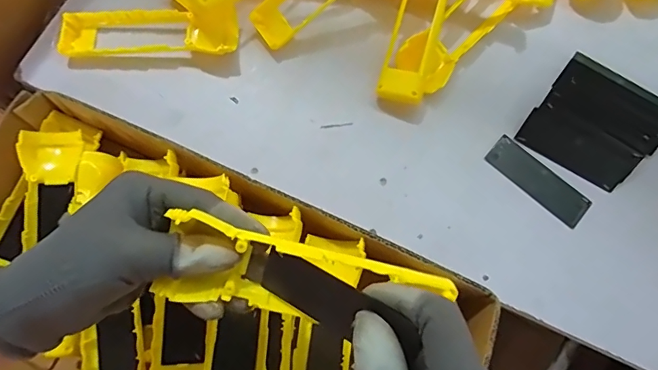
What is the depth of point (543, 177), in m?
0.40
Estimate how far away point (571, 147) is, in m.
0.40
